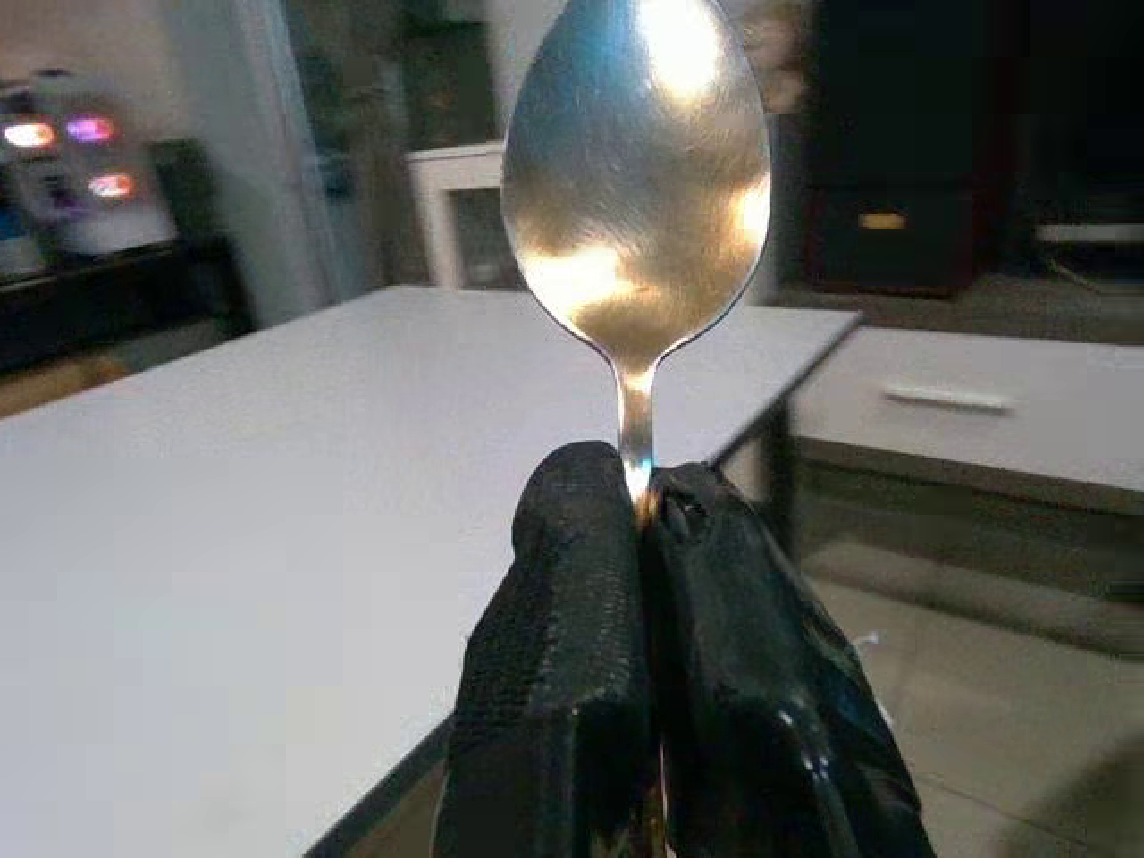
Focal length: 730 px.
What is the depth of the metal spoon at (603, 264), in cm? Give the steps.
Real size: about 3.7 cm
Endpoints: (517, 264), (758, 264)
Size in pixels = 758 - 517 = 241 px
Distance from the camera = focal length * real size / size in pixels = 730 * 3.7 / 241 = 11.2 cm
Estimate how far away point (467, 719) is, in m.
0.061
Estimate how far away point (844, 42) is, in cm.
93.6
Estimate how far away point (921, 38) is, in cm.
88.5
